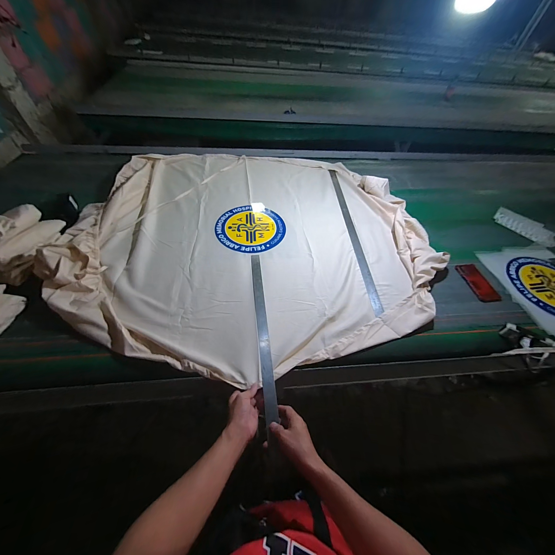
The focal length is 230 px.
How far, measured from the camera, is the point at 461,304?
0.828 metres

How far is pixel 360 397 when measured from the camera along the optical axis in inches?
55.36

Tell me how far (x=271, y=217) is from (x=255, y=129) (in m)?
1.469

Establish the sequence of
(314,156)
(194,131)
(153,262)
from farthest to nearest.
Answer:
(194,131) > (314,156) > (153,262)

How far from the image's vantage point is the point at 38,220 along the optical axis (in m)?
0.802

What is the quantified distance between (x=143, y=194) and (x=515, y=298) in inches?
60.98

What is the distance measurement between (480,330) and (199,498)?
90.1cm

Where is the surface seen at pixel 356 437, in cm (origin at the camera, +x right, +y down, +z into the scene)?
(45.4, 92.2, 134.6)

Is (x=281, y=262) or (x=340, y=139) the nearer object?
(x=281, y=262)

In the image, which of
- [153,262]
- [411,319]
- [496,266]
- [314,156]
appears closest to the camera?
[411,319]

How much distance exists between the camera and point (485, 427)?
4.756 ft

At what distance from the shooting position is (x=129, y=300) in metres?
0.736

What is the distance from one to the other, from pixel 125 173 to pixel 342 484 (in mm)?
1358

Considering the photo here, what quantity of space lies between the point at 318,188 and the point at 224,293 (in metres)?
0.749

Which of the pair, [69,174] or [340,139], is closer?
[69,174]

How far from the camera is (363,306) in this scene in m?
0.764

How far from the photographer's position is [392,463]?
1311 millimetres

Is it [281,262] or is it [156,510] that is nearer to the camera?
[156,510]

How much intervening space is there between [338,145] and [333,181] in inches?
50.49

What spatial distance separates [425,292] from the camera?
0.796 metres

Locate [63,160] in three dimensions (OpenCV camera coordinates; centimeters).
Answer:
(-106.0, -58.2, 115.8)

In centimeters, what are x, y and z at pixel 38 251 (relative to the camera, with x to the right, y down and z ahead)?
(-71.3, -7.8, 69.8)

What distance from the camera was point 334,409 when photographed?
1370 mm
